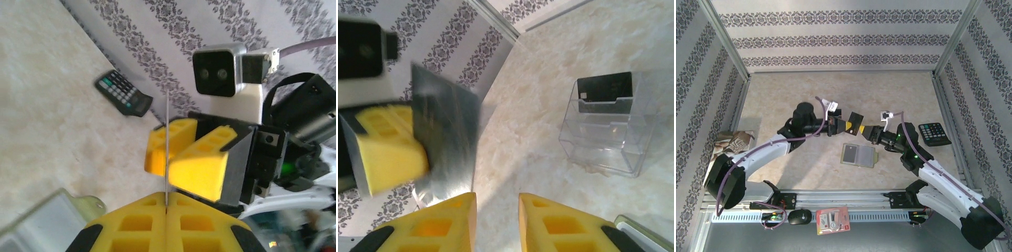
how much further forward from the jaw tips to the thin credit card located at column 444, row 130
Measure in centimeters. Leave out the unit.
Answer:
2.1
The thin credit card located at column 444, row 130 left of the gripper? Return a boolean.
Answer:
true
